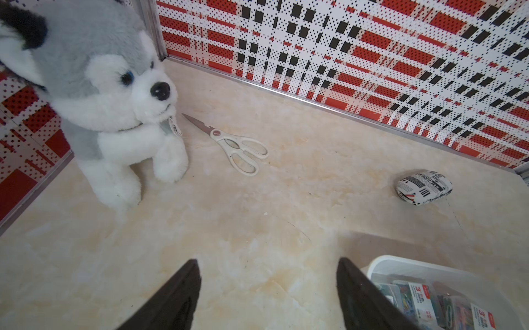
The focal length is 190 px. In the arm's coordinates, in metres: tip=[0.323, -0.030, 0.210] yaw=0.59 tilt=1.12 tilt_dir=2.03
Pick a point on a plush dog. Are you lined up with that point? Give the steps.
Plush dog: at (76, 46)
Spot straight below the gripper: (231, 293)
Offset right in the image ≈ -0.149 m
Offset up in the image ≈ 0.135 m
Image right, in the arm's axes = (cos(yaw), sin(yaw)) = (cos(0.59), sin(0.59)) = (0.831, 0.556)
Image up, in the arm's axes = (-sin(yaw), cos(yaw)) = (-0.556, 0.831)
Move = offset right × image right + offset up × image up = -0.149 × (0.831, 0.556) + 0.135 × (-0.556, 0.831) = (-0.199, 0.029) m
New position = tip + move = (0.323, -0.030) + (-0.199, 0.029) = (0.124, -0.001) m
Length of the move = √((-0.199)² + 0.029²) = 0.201 m
Lined up (within 0.02 m)? 0.201 ≥ 0.02, so no
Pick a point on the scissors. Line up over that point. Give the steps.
Scissors: at (230, 142)
Spot straight below the gripper: (231, 293)
Offset right in the image ≈ -0.029 m
Offset up in the image ≈ 0.243 m
Image right, in the arm's axes = (cos(yaw), sin(yaw)) = (cos(0.59), sin(0.59)) = (0.831, 0.556)
Image up, in the arm's axes = (-sin(yaw), cos(yaw)) = (-0.556, 0.831)
Move = offset right × image right + offset up × image up = -0.029 × (0.831, 0.556) + 0.243 × (-0.556, 0.831) = (-0.159, 0.186) m
New position = tip + move = (0.323, -0.030) + (-0.159, 0.186) = (0.164, 0.156) m
Length of the move = √((-0.159)² + 0.186²) = 0.245 m
Lined up before the move (within 0.02 m)? 0.245 ≥ 0.02, so no
